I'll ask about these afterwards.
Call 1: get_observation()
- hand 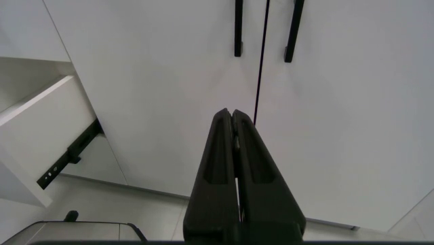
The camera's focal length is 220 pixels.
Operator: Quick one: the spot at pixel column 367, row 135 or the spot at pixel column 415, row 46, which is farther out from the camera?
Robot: the spot at pixel column 367, row 135
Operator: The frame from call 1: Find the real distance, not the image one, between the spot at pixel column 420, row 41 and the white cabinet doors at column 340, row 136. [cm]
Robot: about 21.0 cm
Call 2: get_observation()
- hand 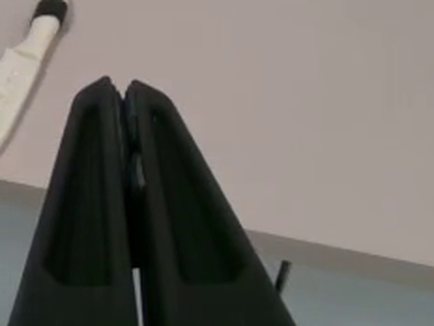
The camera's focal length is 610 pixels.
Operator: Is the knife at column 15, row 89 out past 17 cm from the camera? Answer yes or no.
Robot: yes
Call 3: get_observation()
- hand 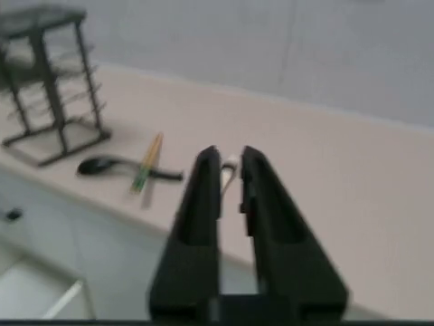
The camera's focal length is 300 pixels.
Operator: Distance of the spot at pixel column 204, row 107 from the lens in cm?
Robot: about 74.3 cm
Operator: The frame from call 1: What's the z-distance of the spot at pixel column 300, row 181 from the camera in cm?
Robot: about 57.8 cm
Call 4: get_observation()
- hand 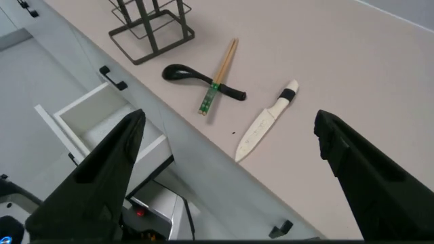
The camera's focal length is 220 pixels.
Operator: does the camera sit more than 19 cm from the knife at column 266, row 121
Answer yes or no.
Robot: yes
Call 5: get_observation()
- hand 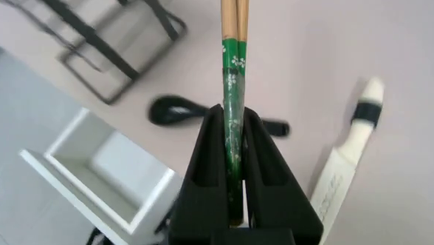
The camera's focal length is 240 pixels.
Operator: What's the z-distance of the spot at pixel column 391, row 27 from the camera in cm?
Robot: about 29.6 cm
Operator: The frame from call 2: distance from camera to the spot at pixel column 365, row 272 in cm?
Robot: about 33.4 cm
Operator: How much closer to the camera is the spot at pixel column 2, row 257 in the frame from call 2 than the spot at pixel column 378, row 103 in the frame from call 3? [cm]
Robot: 39.0 cm
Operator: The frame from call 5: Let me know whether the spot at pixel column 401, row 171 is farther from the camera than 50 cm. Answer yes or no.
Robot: no
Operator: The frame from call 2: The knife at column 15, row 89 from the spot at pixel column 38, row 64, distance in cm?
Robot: about 2.9 cm
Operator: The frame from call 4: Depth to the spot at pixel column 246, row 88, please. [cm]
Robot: about 42.0 cm
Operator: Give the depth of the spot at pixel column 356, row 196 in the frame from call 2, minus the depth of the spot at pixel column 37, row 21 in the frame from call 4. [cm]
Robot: -61.5 cm
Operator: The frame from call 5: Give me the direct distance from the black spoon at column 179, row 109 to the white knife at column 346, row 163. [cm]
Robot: about 18.1 cm
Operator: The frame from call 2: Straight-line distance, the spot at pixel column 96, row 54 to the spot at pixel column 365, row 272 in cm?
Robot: about 21.5 cm
